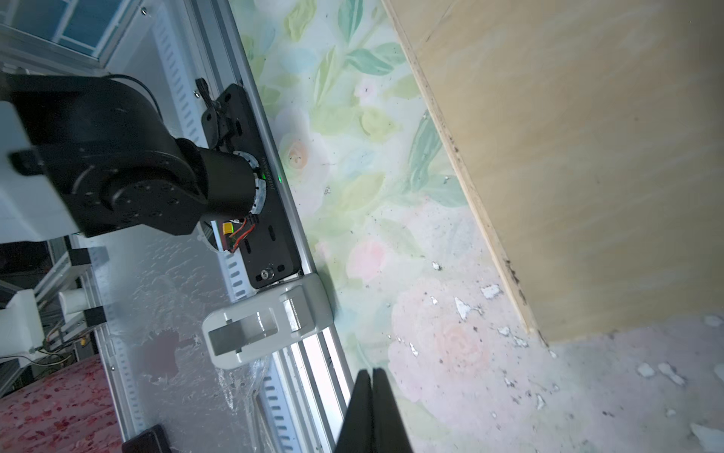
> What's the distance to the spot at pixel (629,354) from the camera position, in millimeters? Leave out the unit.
153
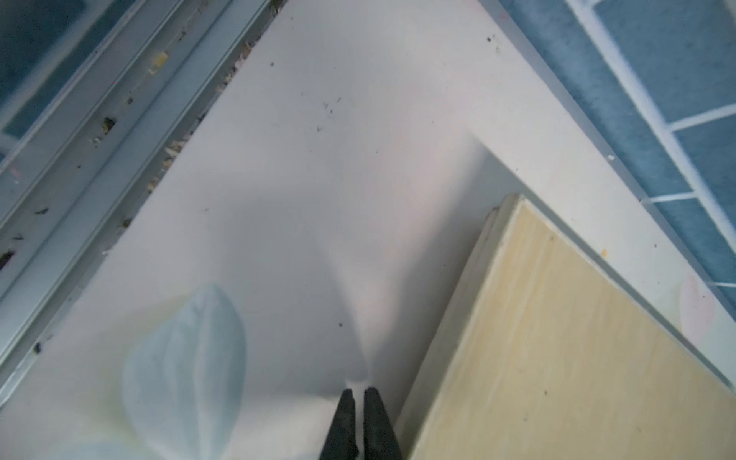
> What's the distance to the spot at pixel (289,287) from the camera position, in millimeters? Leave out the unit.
100
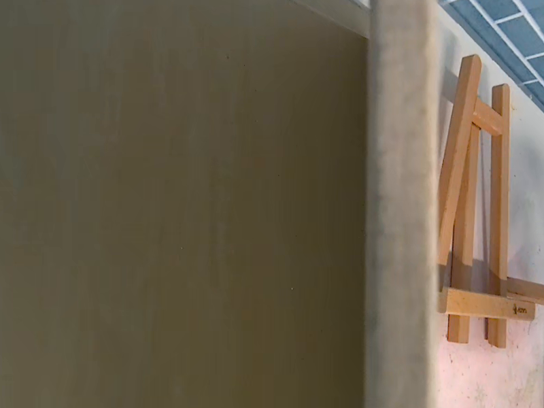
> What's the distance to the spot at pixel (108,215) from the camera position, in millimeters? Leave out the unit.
243
